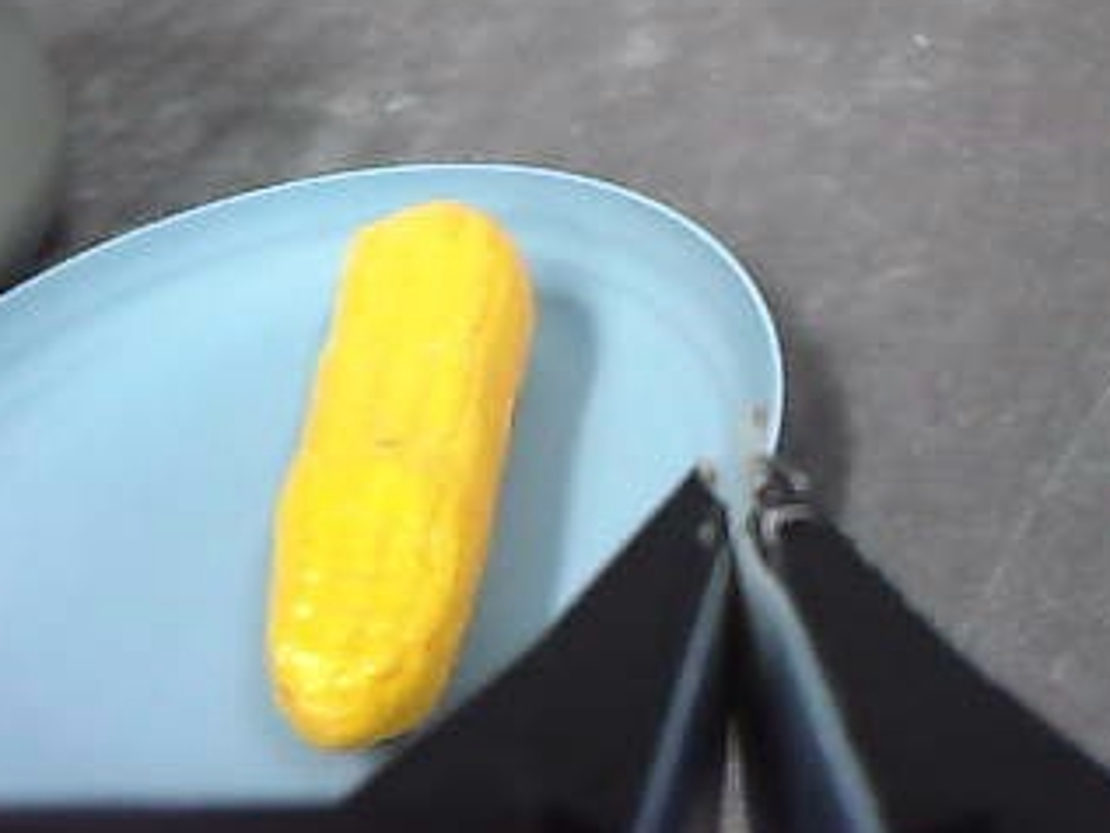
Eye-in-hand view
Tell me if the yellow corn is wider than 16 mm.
Yes.
